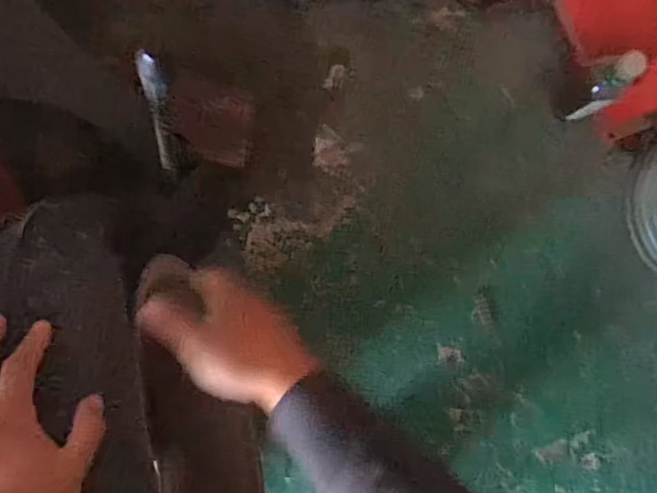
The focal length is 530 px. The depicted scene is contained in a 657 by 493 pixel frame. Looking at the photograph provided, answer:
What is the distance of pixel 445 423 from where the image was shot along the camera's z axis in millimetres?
1060

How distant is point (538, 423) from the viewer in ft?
3.491

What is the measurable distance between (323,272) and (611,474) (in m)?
0.739

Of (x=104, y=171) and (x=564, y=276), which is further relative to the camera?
(x=564, y=276)

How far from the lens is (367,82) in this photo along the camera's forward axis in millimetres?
1082

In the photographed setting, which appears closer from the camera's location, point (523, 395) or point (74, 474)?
point (74, 474)

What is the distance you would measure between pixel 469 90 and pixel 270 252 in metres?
0.516

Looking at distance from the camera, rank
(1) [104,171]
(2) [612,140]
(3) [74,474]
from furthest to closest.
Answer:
(2) [612,140] → (1) [104,171] → (3) [74,474]

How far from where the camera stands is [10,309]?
0.466 meters

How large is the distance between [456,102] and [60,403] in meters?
0.900

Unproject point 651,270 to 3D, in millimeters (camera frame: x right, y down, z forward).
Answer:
(641, 47, 1020)

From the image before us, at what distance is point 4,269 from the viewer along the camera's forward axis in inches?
19.89

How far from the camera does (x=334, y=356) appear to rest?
1.065 metres

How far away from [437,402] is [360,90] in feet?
2.134

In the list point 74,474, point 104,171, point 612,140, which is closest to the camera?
point 74,474

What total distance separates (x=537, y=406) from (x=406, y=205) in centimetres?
49.9

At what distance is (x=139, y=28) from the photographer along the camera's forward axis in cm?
96.9

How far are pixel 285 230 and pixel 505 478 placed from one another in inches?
26.54

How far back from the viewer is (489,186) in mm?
1083

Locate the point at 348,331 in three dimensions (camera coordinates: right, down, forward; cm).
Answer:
(4.2, 17.3, 107.3)

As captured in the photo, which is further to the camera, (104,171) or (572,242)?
(572,242)

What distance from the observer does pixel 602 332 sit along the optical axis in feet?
3.493

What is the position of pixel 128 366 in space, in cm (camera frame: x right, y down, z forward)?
(-19.3, 11.7, 52.4)
